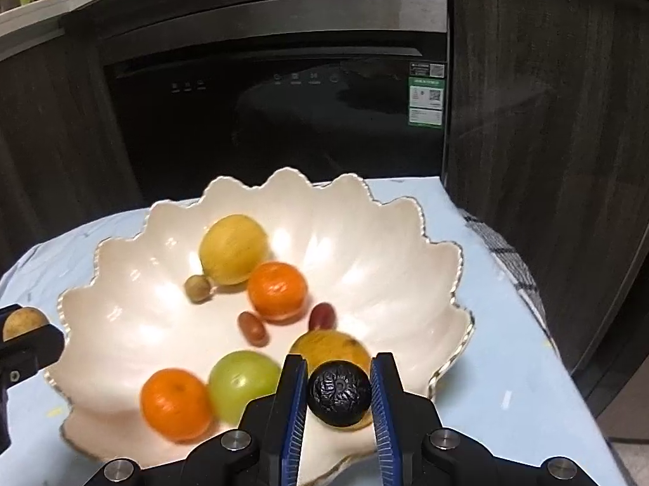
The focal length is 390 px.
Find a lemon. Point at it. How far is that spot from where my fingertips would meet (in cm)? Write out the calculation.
Where the fingertips would meet: pixel (340, 372), depth: about 12.9 cm
Lemon: pixel (235, 245), depth: about 29.3 cm
Forward = object depth - fingertip depth = 29.3 - 12.9 = 16.4 cm
Right of the fingertips: about -8.0 cm
Down from the fingertips: about -5.1 cm
Total distance = sqrt(forward^2 + right^2 + down^2) = sqrt(16.4^2 + (-8.0)^2 + (-5.1)^2) = 18.9 cm
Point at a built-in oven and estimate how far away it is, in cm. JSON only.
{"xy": [330, 85], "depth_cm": 46.7}
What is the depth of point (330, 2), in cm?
39.0
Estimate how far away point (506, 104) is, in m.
0.41
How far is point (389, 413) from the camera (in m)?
0.09
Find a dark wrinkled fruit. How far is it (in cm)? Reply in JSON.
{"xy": [337, 388], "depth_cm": 11.0}
